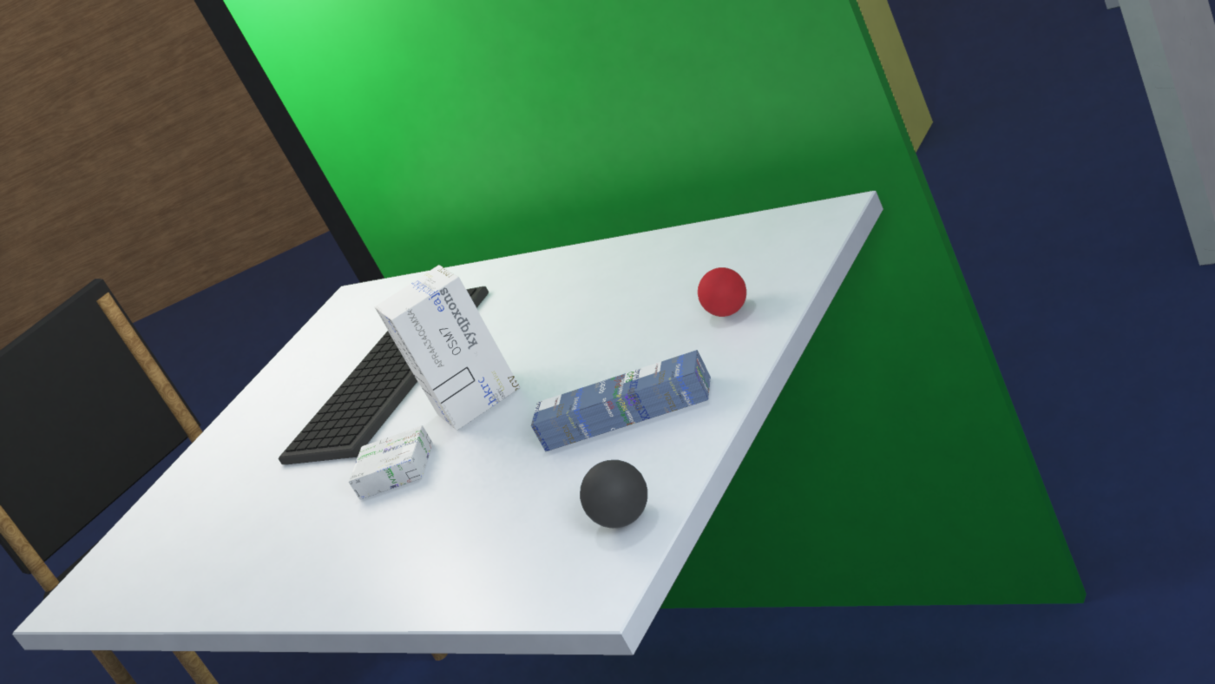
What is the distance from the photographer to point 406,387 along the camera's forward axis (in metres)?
2.018

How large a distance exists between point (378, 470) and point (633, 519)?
40.6 centimetres

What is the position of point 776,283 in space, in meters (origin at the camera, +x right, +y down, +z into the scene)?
(0.196, -0.068, 1.836)

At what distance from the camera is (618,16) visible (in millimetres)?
2059

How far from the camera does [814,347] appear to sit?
225.7 centimetres

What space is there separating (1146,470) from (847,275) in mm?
711

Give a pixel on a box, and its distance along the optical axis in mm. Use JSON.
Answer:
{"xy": [621, 401], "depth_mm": 1692}

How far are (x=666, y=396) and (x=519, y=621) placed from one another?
1.043ft

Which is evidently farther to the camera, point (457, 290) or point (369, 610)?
point (457, 290)

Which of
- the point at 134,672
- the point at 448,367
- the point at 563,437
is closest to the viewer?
the point at 563,437

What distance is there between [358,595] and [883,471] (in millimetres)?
966

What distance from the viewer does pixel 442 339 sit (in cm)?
183.6

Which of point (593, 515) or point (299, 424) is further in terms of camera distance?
point (299, 424)

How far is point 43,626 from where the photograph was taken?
75.38 inches

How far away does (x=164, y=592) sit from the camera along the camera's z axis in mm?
1852

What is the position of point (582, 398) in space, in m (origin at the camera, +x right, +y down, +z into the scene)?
(-0.027, 0.062, 1.720)

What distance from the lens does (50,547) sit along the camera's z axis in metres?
2.799

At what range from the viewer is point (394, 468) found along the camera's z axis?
1807mm
